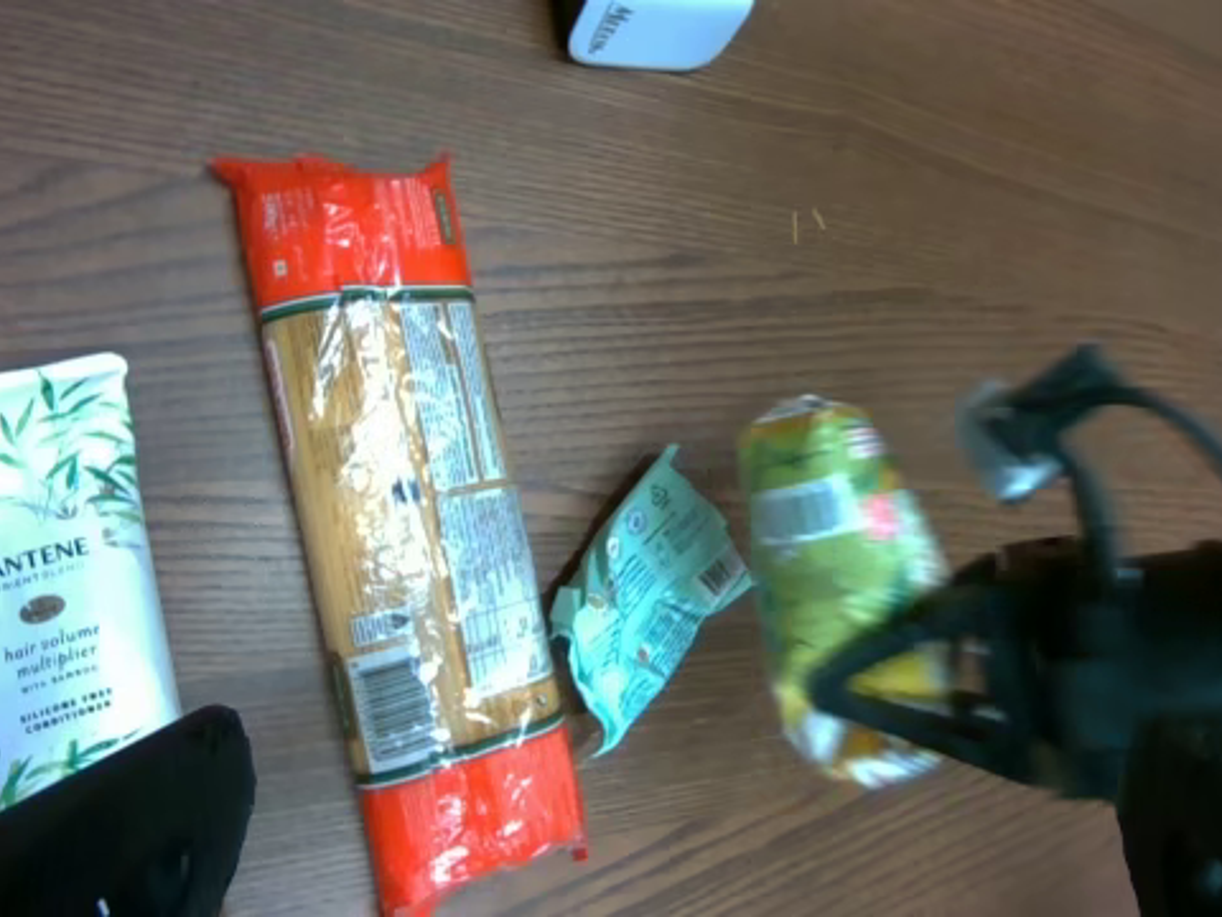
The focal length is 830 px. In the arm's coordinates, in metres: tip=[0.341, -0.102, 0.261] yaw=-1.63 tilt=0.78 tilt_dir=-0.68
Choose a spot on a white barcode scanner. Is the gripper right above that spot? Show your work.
White barcode scanner: at (609, 39)
Where the gripper would land: (334, 634)
Error right in the picture ~ 0.104 m
Error up in the picture ~ 0.282 m
Picture right, in the arm's axes = (cos(yaw), sin(yaw)) = (cos(-1.63), sin(-1.63)) = (-0.059, -0.998)
Picture up, in the arm's axes = (-sin(yaw), cos(yaw)) = (0.998, -0.059)
Move = error right * picture right + error up * picture up = 0.104 * (-0.059, -0.998) + 0.282 * (0.998, -0.059) = (0.275, -0.120) m
Target = tip + move = (0.341, -0.102) + (0.275, -0.120) = (0.616, -0.222) m
Length of the move = sqrt(0.275**2 + (-0.120)**2) = 0.300 m
Lined up (within 0.02 m)? 0.300 >= 0.02, so no
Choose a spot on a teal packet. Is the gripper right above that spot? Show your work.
Teal packet: at (660, 576)
Where the gripper would land: (334, 634)
Error right in the picture ~ 0.136 m
Error up in the picture ~ 0.025 m
Picture right, in the arm's axes = (cos(yaw), sin(yaw)) = (cos(-1.63), sin(-1.63)) = (-0.059, -0.998)
Picture up, in the arm's axes = (-sin(yaw), cos(yaw)) = (0.998, -0.059)
Move = error right * picture right + error up * picture up = 0.136 * (-0.059, -0.998) + 0.025 * (0.998, -0.059) = (0.017, -0.137) m
Target = tip + move = (0.341, -0.102) + (0.017, -0.137) = (0.358, -0.239) m
Length of the move = sqrt(0.017**2 + (-0.137)**2) = 0.138 m
Lined up (within 0.02 m)? 0.138 >= 0.02, so no
